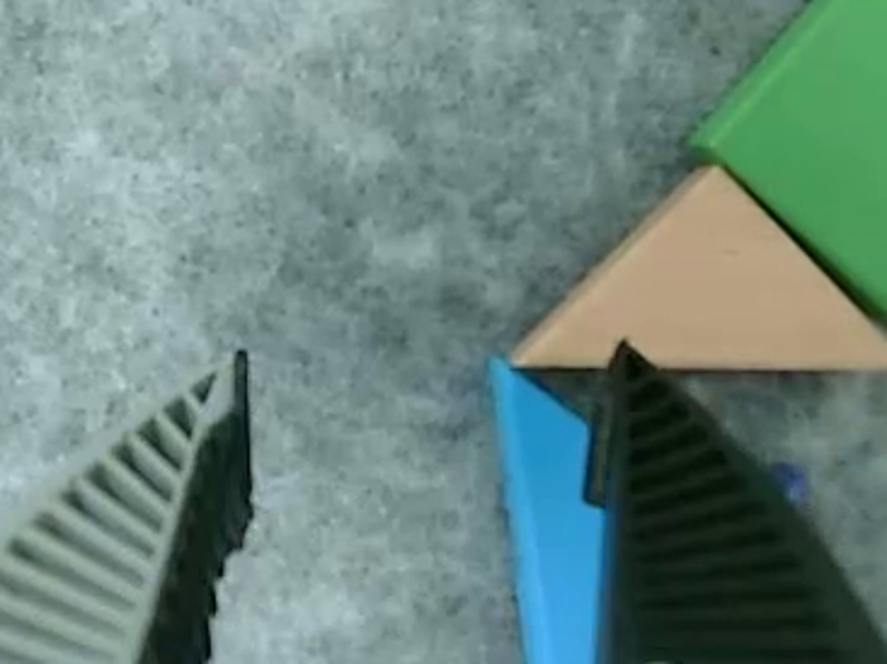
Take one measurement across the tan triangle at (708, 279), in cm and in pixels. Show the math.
Physical size ≈ 2.4 cm
Opposite edges: (708, 368), (710, 165)
Size in pixels = sqrt((710 - 708)^2 + (368 - 165)^2) = 203 px
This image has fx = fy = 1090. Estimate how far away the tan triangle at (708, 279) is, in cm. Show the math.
Depth = focal length * physical size / size in pixels = 1090 * 2.4 / 203 = 12.9 cm
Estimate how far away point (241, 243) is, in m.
0.138
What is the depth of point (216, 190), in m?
0.138
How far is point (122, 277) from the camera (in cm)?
13.9
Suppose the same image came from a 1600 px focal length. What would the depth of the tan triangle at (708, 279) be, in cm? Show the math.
Depth = focal length * physical size / size in pixels = 1600 * 2.4 / 203 = 18.9 cm
